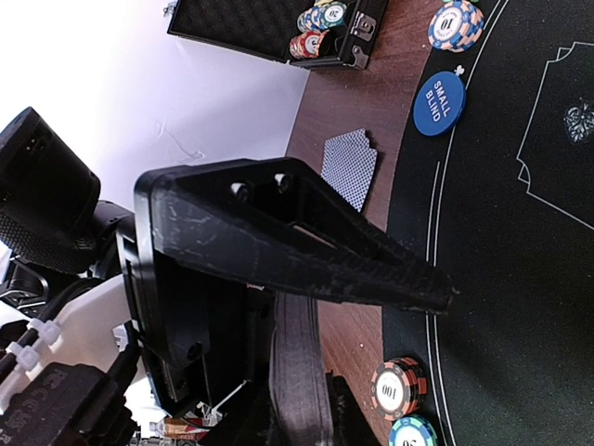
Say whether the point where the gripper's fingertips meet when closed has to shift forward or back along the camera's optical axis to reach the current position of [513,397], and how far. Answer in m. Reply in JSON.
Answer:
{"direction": "forward", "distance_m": 0.020}

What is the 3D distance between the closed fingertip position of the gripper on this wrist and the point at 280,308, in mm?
29

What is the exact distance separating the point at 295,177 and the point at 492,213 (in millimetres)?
113

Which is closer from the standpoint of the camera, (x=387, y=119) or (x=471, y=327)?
(x=471, y=327)

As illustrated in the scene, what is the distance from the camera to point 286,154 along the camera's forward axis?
49.5 cm

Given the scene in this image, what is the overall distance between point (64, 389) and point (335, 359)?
0.244 metres

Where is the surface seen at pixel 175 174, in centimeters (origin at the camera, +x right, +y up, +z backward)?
(-3.4, 1.2, -7.9)

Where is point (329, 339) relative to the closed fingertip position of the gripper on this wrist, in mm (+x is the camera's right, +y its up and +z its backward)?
(25, -58, -192)

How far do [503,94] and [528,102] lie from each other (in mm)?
19

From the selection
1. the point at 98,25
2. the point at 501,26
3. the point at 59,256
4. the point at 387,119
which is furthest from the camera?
the point at 98,25

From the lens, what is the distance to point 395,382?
174mm

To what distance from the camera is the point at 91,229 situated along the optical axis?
0.138 metres

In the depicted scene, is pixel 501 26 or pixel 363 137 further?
pixel 363 137

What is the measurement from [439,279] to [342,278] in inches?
1.17

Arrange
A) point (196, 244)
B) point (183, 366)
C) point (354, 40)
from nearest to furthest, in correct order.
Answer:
1. point (196, 244)
2. point (183, 366)
3. point (354, 40)

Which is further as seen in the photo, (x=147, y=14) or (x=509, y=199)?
(x=147, y=14)

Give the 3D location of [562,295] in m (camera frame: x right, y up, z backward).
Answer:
(0.116, -0.033, -0.103)

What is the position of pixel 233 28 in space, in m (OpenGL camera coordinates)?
(-0.111, 0.311, -0.438)

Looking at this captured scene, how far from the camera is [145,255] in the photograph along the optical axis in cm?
8.2

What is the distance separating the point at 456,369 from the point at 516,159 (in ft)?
0.392

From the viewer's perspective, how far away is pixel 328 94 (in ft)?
1.262

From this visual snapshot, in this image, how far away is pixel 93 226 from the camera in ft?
0.463

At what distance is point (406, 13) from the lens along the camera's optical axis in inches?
9.63

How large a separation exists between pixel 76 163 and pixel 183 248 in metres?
0.102

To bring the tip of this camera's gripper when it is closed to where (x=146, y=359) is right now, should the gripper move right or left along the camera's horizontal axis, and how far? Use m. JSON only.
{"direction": "left", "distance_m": 0.064}

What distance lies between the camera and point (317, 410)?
0.064 metres

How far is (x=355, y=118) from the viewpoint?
0.311 meters
